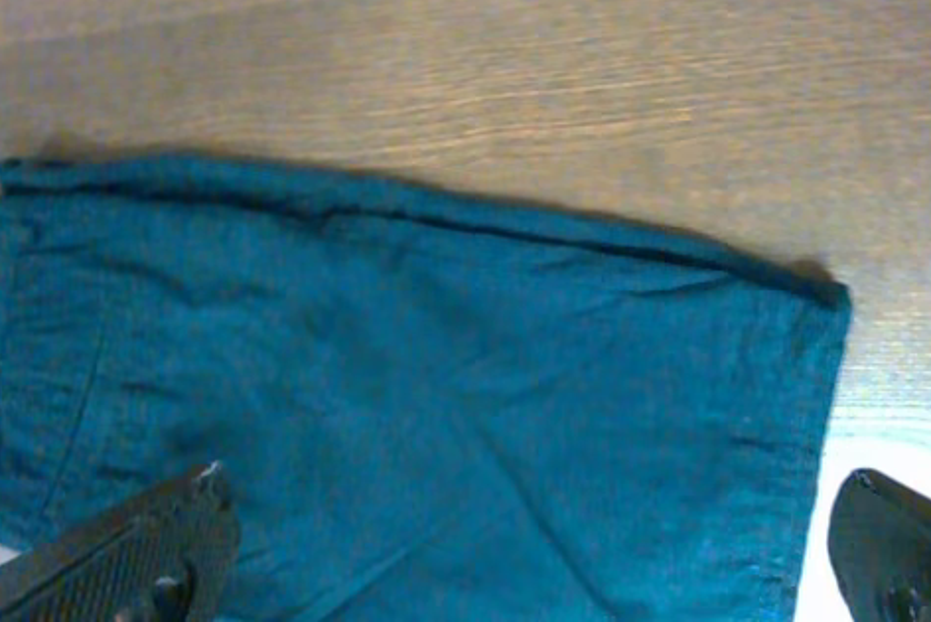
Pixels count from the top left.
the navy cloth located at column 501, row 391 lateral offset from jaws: 18 millimeters left
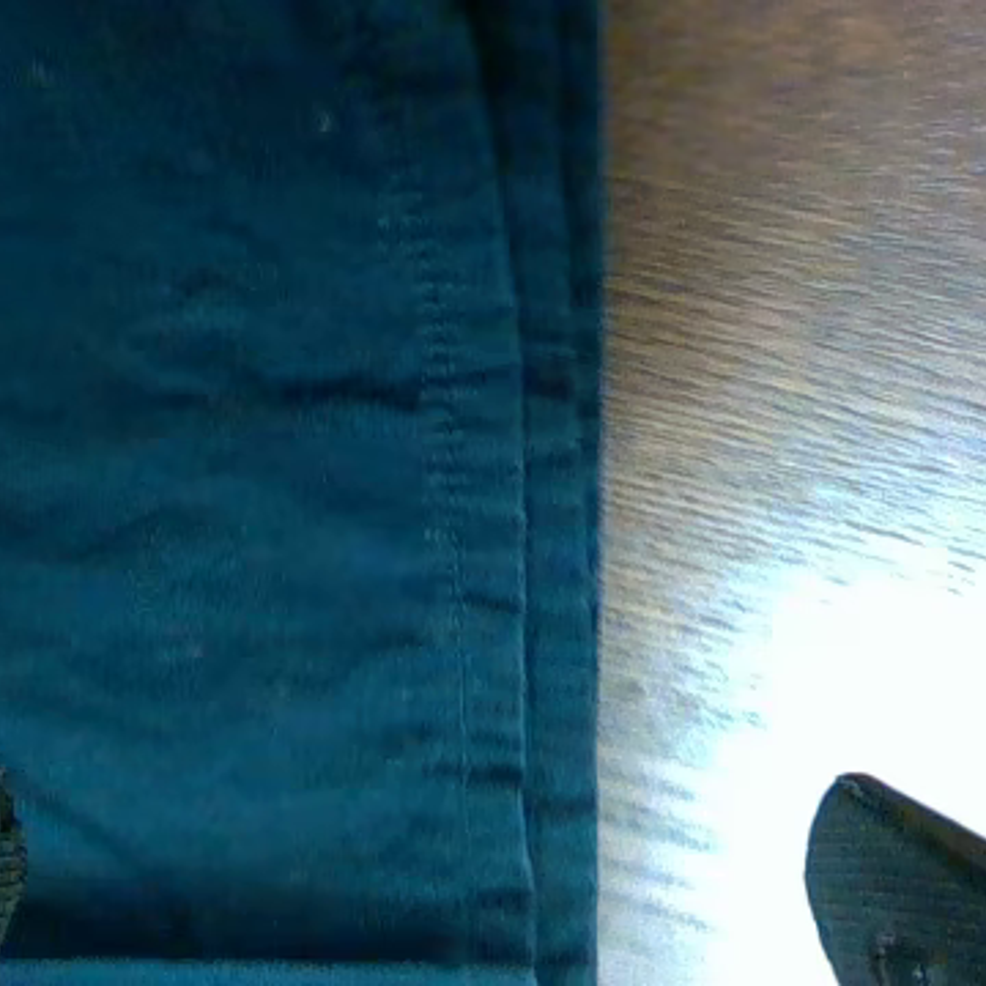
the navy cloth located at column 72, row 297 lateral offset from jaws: 50 millimeters left
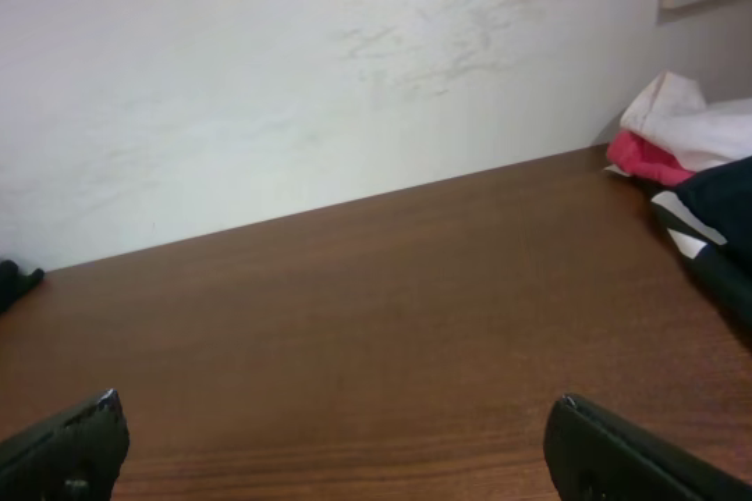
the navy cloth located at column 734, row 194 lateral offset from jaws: 302 millimeters right
